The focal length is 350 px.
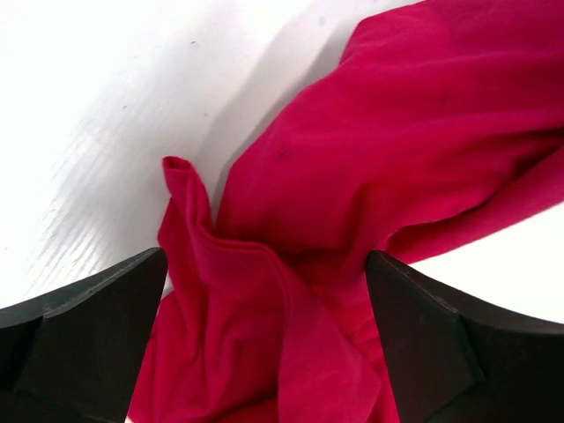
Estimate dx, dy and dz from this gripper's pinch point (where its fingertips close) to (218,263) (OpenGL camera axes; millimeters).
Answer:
(-23, -5, -11)

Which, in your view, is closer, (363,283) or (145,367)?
(363,283)

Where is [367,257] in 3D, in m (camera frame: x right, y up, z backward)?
(0.040, -0.018, -0.153)

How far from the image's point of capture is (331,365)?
6.87 inches

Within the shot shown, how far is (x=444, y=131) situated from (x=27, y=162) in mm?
194

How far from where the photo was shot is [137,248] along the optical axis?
0.196m

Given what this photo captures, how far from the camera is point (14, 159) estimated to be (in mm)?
169

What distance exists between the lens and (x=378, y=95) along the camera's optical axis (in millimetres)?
146

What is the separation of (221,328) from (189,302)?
0.078 ft

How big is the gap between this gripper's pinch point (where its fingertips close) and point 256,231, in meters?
0.023

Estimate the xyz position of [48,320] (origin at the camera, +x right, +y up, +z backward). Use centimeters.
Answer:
(-5.0, -2.2, -7.4)

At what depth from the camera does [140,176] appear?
0.192m

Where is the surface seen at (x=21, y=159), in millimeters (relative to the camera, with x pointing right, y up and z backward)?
(-128, 29, -170)

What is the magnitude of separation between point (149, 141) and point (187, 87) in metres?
0.037

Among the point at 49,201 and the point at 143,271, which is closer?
the point at 143,271

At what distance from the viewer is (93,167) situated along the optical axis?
182 millimetres

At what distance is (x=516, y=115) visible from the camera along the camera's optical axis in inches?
4.89

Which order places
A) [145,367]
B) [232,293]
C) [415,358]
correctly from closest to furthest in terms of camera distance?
[415,358], [232,293], [145,367]

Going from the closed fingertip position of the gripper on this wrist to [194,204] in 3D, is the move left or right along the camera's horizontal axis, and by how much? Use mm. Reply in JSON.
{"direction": "left", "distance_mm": 35}

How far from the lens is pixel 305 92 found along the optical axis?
0.538 ft

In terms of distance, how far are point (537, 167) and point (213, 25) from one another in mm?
175

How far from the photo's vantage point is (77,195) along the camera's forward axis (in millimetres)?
182

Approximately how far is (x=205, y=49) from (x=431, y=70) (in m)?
0.124

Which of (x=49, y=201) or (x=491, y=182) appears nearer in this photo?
(x=491, y=182)

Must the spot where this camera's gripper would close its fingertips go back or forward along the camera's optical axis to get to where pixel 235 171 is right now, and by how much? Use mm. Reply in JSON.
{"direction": "forward", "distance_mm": 32}

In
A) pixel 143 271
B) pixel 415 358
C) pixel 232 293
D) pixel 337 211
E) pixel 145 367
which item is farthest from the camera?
pixel 145 367
